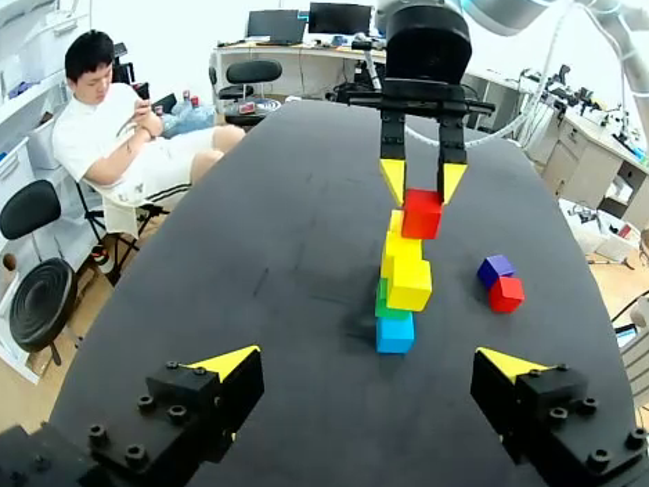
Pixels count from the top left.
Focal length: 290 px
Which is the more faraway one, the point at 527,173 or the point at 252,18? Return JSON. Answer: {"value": "point at 252,18"}
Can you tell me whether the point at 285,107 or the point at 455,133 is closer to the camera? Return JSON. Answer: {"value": "point at 455,133"}
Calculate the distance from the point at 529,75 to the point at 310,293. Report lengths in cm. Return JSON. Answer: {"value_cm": 267.2}
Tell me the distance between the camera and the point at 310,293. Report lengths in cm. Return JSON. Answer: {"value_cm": 30.9}
